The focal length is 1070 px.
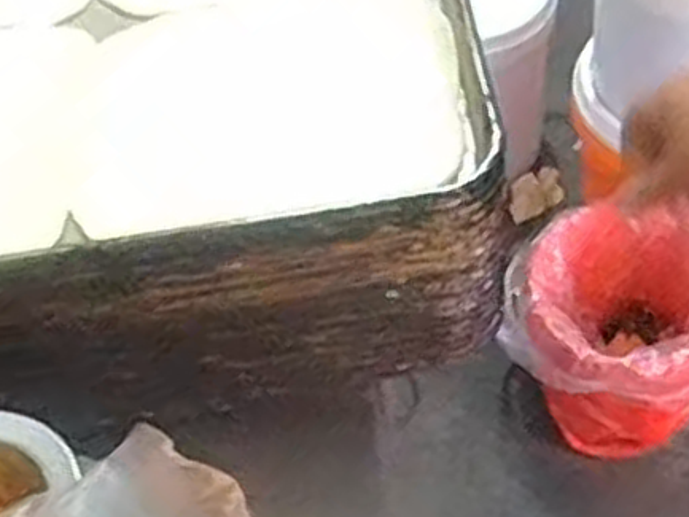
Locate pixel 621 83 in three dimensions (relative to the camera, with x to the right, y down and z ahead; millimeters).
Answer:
(351, -223, 1320)

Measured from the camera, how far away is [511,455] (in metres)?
1.44

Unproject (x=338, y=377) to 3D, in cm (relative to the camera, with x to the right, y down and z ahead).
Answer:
(0.0, 6.7, 62.9)

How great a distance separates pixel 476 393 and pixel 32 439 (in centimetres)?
104.2

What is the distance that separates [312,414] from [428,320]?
0.09 m

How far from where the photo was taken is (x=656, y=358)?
4.053 feet

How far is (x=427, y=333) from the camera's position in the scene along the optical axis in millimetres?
608

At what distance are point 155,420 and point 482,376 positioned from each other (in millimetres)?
912

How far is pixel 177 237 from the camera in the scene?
0.54 metres

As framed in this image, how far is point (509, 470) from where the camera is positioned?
143.4 centimetres

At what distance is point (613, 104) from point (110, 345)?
930 mm

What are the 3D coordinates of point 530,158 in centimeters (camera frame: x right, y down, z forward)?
(31.4, -16.9, 178.6)

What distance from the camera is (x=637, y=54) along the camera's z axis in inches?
49.51

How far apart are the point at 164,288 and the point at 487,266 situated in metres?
0.16

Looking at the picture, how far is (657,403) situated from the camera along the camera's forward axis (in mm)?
1269

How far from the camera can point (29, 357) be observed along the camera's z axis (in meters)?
0.59

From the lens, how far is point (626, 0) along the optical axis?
1.21 m
